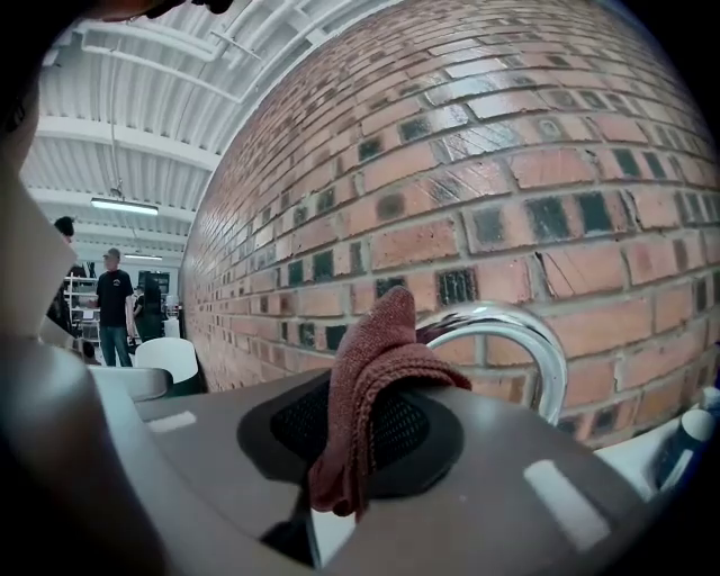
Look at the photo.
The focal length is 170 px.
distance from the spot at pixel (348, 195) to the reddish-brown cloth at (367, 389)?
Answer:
275 mm.
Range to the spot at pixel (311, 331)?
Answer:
300 mm.
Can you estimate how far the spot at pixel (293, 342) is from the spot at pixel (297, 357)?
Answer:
32 mm.
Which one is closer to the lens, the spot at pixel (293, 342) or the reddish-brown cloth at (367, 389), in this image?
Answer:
The reddish-brown cloth at (367, 389).
